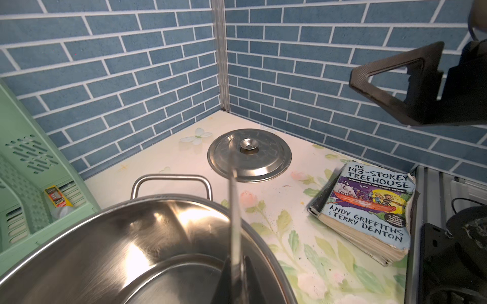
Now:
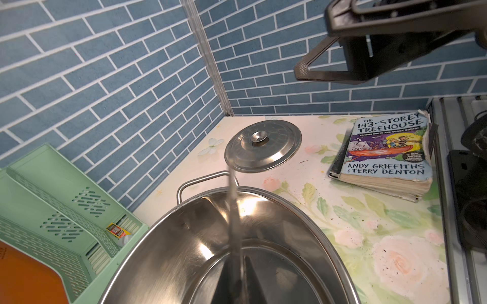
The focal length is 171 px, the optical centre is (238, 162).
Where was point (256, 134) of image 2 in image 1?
[247, 140]
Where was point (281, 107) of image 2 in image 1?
[279, 121]
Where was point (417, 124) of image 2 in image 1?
[404, 187]
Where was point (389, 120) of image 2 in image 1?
[379, 173]
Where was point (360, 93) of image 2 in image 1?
[356, 135]
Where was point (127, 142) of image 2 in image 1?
[101, 99]
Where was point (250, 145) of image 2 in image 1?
[237, 150]
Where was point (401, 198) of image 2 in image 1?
[371, 258]
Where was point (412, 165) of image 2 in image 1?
[392, 228]
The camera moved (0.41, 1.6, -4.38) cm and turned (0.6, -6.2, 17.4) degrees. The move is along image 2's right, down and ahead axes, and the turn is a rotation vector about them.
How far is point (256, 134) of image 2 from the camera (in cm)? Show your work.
In image 1: (247, 140)
Lens distortion: small
With the camera's turn undone = (247, 140) rotated by (-0.6, 6.2, -17.4) degrees = (259, 137)
Parallax in x = 259 - 256 = 3 px, too small to triangulate
Estimated depth: about 57.5 cm
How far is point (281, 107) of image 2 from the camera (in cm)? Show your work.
In image 1: (279, 121)
Lens distortion: small
With the camera's turn undone = (279, 121) rotated by (-0.6, 6.2, -17.4) degrees = (284, 108)
Parallax in x = 284 - 281 = 3 px, too small to triangulate
Estimated depth: about 71.3 cm
